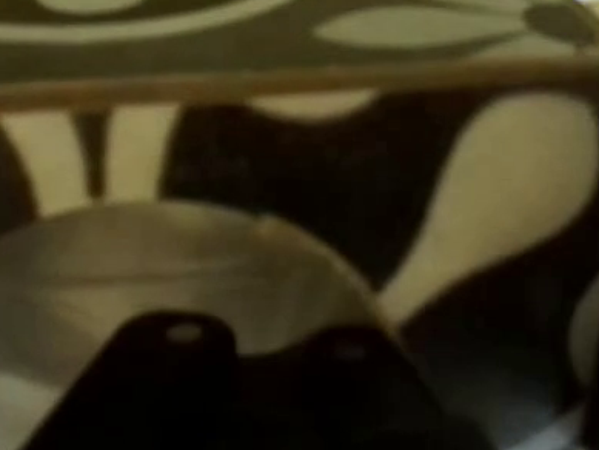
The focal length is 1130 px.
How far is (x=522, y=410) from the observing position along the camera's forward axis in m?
0.145

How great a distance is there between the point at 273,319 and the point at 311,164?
0.076ft

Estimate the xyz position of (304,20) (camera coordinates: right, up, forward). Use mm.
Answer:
(1, 23, 126)

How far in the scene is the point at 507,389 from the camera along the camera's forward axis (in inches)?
5.60

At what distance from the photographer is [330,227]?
124mm

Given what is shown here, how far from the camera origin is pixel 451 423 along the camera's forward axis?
0.106 m

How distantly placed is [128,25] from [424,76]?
3.4 centimetres

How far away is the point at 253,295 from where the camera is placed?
0.429ft

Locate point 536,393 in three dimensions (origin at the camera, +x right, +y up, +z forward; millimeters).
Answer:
(30, -21, 144)

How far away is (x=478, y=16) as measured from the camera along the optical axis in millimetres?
128

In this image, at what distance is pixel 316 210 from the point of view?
12.3cm

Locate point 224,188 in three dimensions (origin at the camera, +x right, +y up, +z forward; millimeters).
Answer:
(-8, 4, 120)

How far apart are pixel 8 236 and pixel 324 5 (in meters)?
0.044

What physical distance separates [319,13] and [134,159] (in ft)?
0.095

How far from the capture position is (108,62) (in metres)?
0.116

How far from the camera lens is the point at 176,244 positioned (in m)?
0.124
